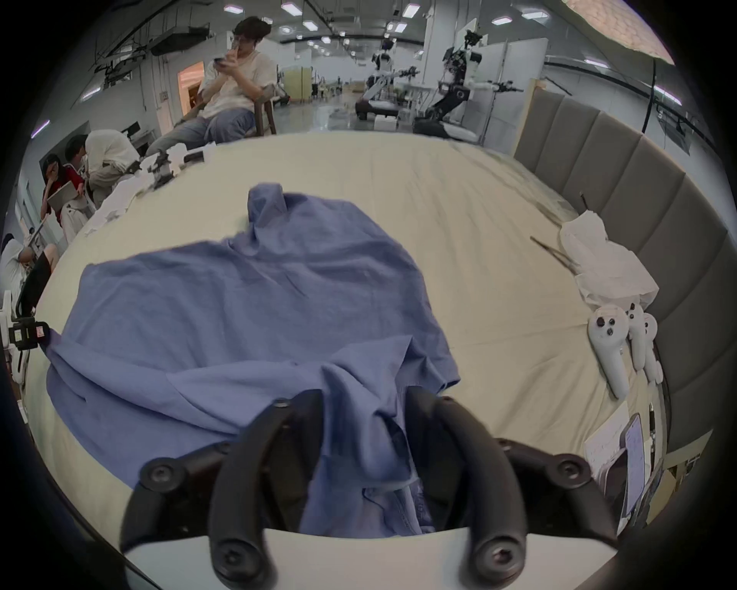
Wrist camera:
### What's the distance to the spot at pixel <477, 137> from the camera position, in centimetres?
175 cm

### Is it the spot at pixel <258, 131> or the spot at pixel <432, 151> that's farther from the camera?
The spot at pixel <258, 131>

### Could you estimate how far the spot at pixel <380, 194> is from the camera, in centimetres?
33 cm

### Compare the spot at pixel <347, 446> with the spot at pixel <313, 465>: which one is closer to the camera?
The spot at pixel <313, 465>

